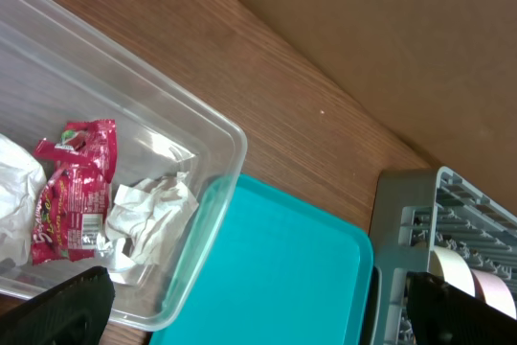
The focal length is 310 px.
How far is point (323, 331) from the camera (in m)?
0.442
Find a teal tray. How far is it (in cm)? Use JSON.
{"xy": [278, 293], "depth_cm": 41.1}
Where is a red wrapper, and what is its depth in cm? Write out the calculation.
Location: (72, 209)
Edges: (72, 260), (76, 123)
Apparent size = sqrt((76 - 72)^2 + (260 - 123)^2) = 137 px
True size: about 12.4 cm
Distance from the camera = focal length * true size / apparent size = 310 * 12.4 / 137 = 28.1 cm
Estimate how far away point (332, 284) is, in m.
0.462
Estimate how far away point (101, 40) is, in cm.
24.2
